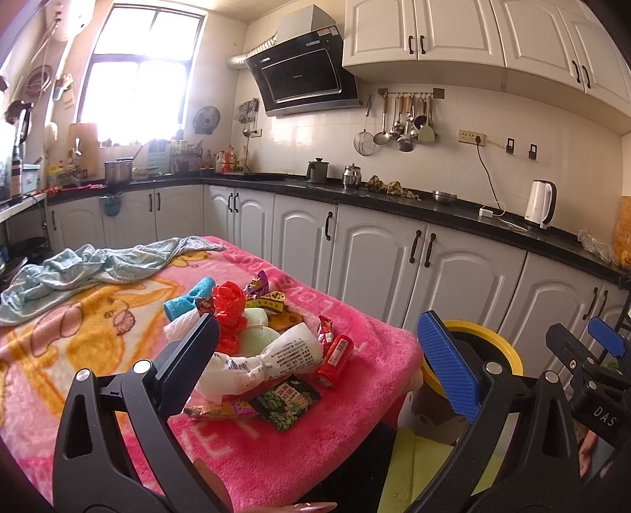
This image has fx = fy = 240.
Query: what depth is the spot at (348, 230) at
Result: 103 cm
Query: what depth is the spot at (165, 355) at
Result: 7 cm
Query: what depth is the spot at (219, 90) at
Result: 201 cm
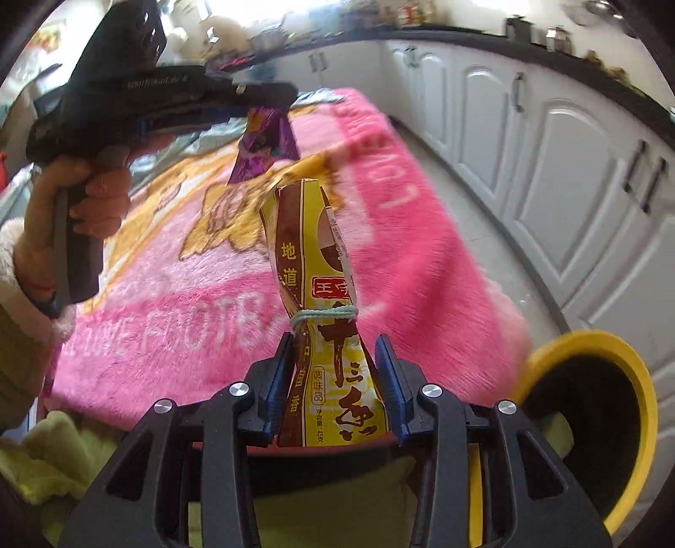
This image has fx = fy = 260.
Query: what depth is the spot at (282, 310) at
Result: 20 cm
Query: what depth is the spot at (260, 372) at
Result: 9 cm
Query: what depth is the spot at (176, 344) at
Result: 20 cm
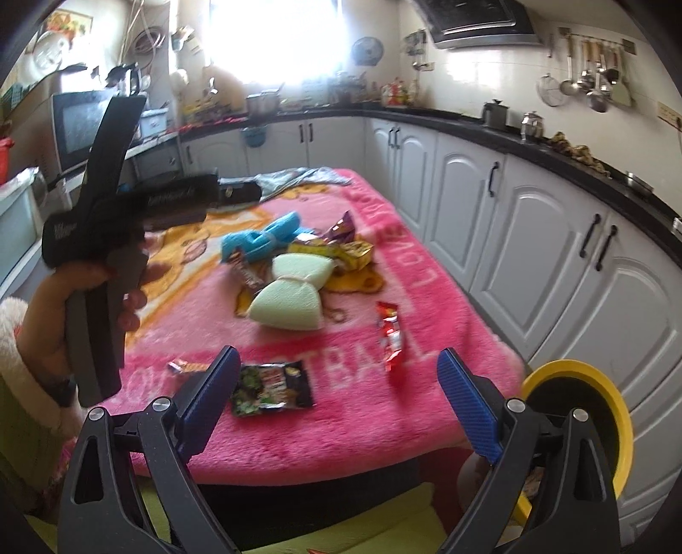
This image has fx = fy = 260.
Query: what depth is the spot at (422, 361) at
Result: 26 cm
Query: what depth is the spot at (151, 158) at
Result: 129 cm
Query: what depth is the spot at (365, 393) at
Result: 23 cm
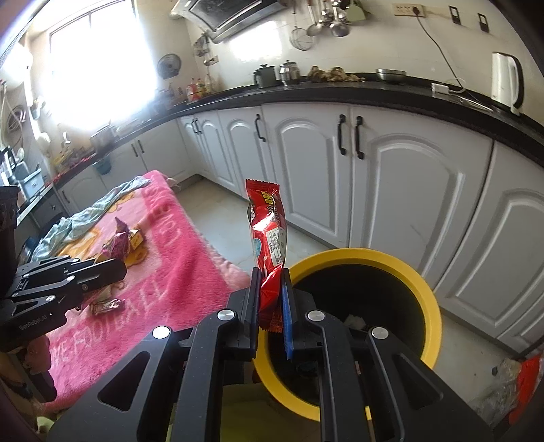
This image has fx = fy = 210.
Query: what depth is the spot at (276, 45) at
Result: 103 cm
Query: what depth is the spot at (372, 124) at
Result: 46 cm
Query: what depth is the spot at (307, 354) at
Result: 7 cm
